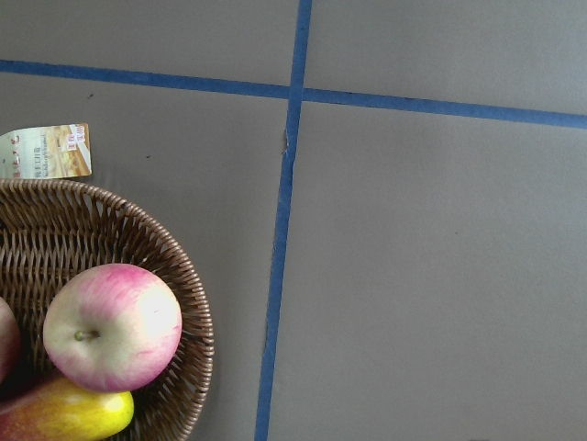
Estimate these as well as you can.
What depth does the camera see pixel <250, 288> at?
Close to 335 mm.
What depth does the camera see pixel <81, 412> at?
Close to 273 mm.
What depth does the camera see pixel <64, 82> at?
Close to 333 mm.
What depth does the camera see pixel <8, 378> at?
Close to 304 mm.
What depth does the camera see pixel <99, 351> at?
Close to 253 mm.
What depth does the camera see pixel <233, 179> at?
Close to 334 mm.
